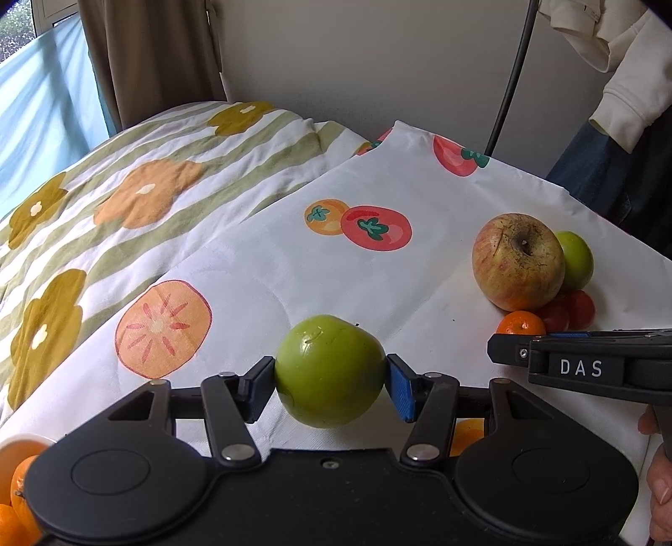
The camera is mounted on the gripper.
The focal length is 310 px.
which is deeper the flowered quilt seen at 87,243 or the green apple seen at 330,364
Options: the flowered quilt | the green apple

the flowered quilt

Tell me the width of the green apple seen at 330,364 in the real world.
Options: 5 centimeters | 2 centimeters

5 centimeters

